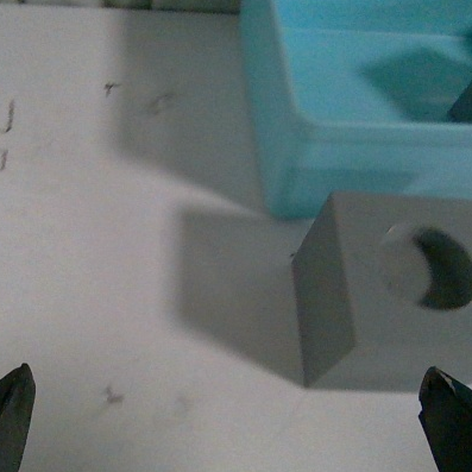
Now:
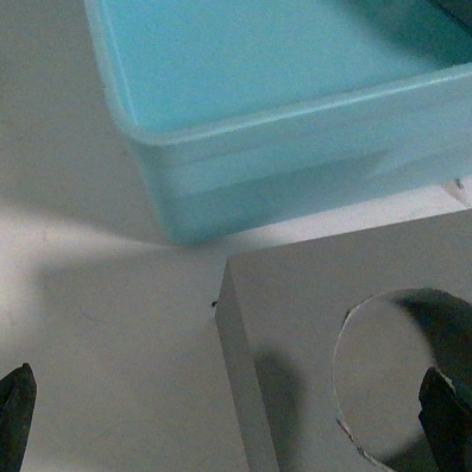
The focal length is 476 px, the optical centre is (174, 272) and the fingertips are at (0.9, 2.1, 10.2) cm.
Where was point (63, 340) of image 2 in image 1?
[194, 254]
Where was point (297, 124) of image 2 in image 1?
[382, 134]
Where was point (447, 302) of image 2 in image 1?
[441, 240]
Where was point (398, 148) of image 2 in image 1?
[425, 174]
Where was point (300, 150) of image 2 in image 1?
[376, 155]
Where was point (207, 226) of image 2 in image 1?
[302, 200]
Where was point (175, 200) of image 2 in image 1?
[298, 168]
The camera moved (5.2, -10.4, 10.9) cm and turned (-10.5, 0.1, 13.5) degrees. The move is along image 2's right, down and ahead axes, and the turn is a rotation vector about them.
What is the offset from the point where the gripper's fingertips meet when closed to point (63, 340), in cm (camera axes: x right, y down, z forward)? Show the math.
Same point in image 1: (194, 254)
Lens distortion: small
Without the rotation = (194, 254) rotated by (10.5, -0.1, -13.5) degrees = (178, 162)
Shift in y = 162 − 340 = -178 px
Pixels from centre = 162 − 272 = -110 px
Depth = (focal length × move down − pixels from centre × move ahead) ÷ shift = (476 × (-10.4) − (-110) × 10.9) ÷ (-178) = (-4950.4 − (-1199)) ÷ (-178) = -3751.4 ÷ (-178) = 21.1 cm
Right of the camera = (x − centre x) × depth ÷ focal length = (63 − 174) × 21.1 ÷ 476 = -4.9 cm
Down from the camera = (y − centre y) × depth ÷ focal length = (340 − 272) × 21.1 ÷ 476 = 3.0 cm
From the fingertips = (right, down, depth) − fingertips = (-4.9, 3.0, 21.1) − (0.9, 2.1, 10.2) = (-5.8, 0.9, 10.9) cm
Between the fingers? no
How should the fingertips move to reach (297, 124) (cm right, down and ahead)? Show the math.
Same point in image 1: (382, 134)
Lens distortion: small
Without the rotation = (382, 134) rotated by (10.5, -0.1, -13.5) degrees = (347, -16)
Shift in y = -16 − 124 = -140 px
Pixels from centre = -16 − 272 = -288 px
Depth = (focal length × move down − pixels from centre × move ahead) ÷ shift = (476 × (-10.4) − (-288) × 10.9) ÷ (-140) = (-4950.4 − (-3139.2)) ÷ (-140) = -1811.2 ÷ (-140) = 12.9 cm
Right of the camera = (x − centre x) × depth ÷ focal length = (297 − 174) × 12.9 ÷ 476 = 3.3 cm
Down from the camera = (y − centre y) × depth ÷ focal length = (124 − 272) × 12.9 ÷ 476 = -4.0 cm
From the fingertips = (right, down, depth) − fingertips = (3.3, -4.0, 12.9) − (0.9, 2.1, 10.2) = (2.4, -6.1, 2.7) cm
Between the fingers? no
